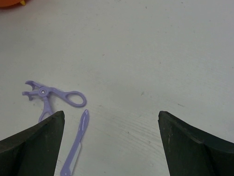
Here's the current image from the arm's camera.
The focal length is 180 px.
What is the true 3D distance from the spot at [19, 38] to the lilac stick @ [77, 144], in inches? The distance of the spot at [19, 38] from the lilac stick @ [77, 144] is about 9.7 in.
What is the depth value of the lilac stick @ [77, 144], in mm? The lilac stick @ [77, 144] appears at a camera distance of 275 mm.
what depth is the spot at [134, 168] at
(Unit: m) Seen from the camera, the spot at [134, 168] lies at a depth of 0.261 m.
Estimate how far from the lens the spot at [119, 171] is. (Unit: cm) The spot at [119, 171] sits 26.1 cm from the camera.
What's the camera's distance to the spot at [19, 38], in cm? From the viewpoint of this photo, the spot at [19, 38] is 36.1 cm away.
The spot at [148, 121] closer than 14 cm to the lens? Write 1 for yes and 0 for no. 0
